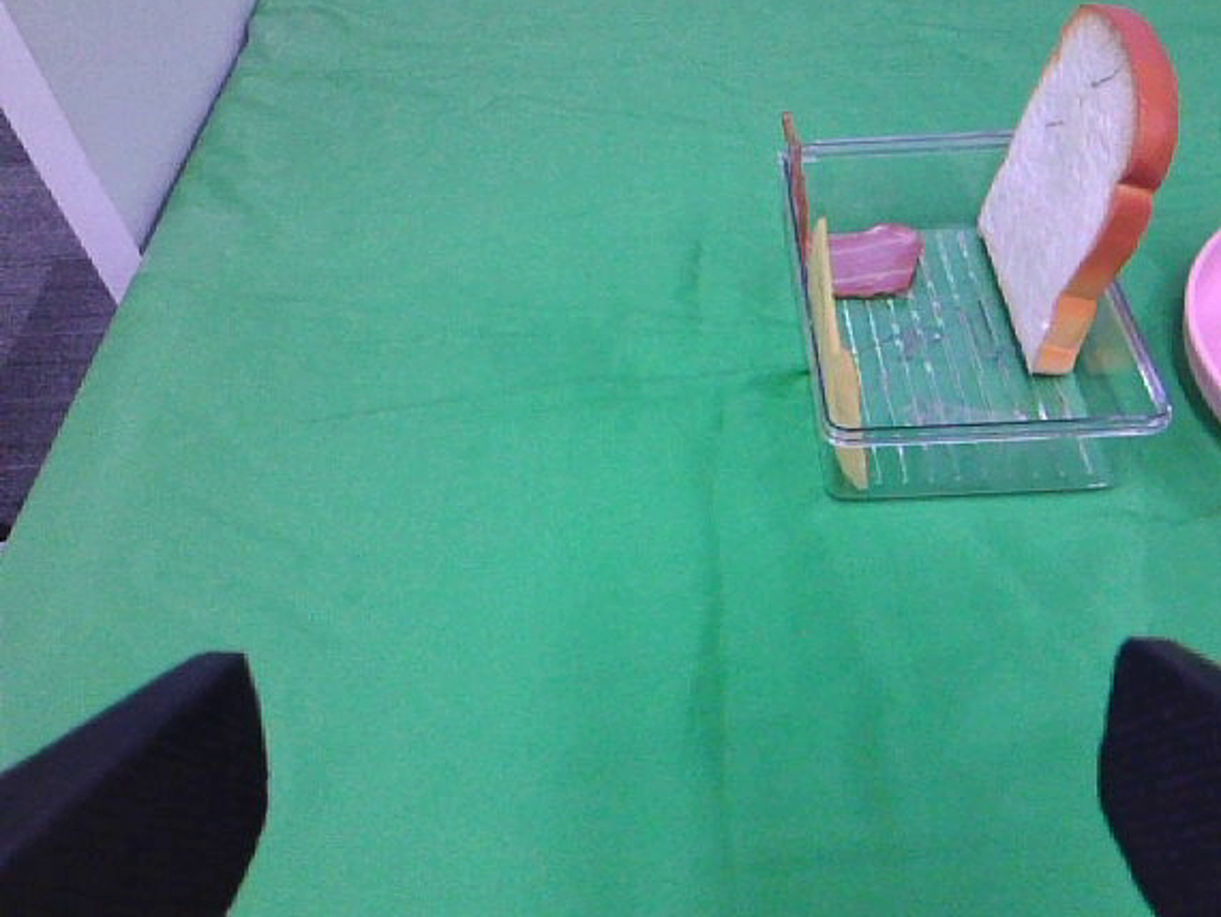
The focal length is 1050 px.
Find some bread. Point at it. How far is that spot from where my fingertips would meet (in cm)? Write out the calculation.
Where the fingertips would meet: at (680, 719), depth ≈ 12.1 cm
Bread: at (1067, 200), depth ≈ 44.6 cm
Forward = object depth - fingertip depth = 44.6 - 12.1 = 32.5 cm
Right of the fingertips ≈ 16.2 cm
Down from the fingertips ≈ -13.3 cm
Total distance = √(forward² + right² + down²) = √(32.5² + 16.2² + (-13.3)²) = 38.7 cm
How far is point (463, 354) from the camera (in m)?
0.499
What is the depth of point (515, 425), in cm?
47.0
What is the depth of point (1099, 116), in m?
0.422
